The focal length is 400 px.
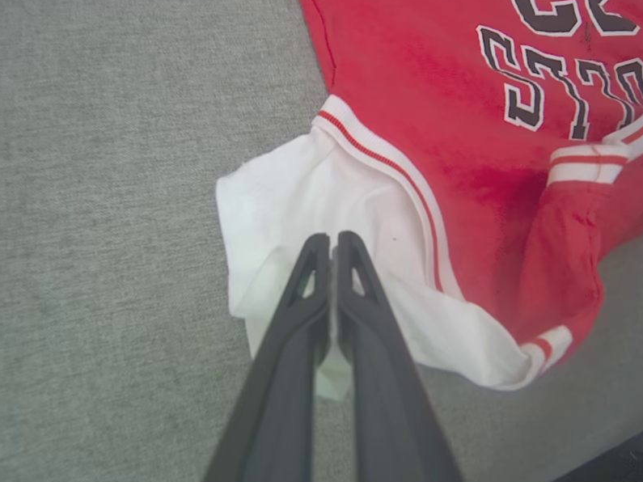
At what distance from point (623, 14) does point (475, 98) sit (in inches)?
5.96

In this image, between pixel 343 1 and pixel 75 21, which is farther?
pixel 343 1

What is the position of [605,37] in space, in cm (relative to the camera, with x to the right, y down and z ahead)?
(18.2, -13.0, 22.7)

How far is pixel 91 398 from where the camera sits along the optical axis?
0.142m

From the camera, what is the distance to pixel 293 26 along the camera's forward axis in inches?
7.56

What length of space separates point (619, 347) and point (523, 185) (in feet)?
0.320

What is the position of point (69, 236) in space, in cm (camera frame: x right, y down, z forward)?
(-9.3, -0.2, 15.0)

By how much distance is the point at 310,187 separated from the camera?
161mm

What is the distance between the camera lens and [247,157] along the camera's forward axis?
6.65 inches

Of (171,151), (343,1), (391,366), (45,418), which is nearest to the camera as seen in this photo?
(391,366)

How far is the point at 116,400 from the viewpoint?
14.3cm

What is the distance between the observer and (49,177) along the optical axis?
0.153 metres

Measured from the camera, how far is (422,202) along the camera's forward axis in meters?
0.168

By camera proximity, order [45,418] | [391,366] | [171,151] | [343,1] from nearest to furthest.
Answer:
[391,366] < [45,418] < [171,151] < [343,1]

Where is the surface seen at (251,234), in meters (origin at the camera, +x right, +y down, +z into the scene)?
(-0.028, -0.003, 0.159)

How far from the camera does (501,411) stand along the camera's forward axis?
171 mm

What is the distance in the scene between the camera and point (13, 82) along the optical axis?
0.524 feet

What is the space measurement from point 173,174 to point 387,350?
126 millimetres

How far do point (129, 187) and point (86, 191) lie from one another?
0.049 ft

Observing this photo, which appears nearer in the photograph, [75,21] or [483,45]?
[75,21]

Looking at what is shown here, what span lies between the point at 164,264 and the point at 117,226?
2.3cm

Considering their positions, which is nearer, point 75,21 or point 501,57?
point 75,21

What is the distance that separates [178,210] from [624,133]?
20.8cm
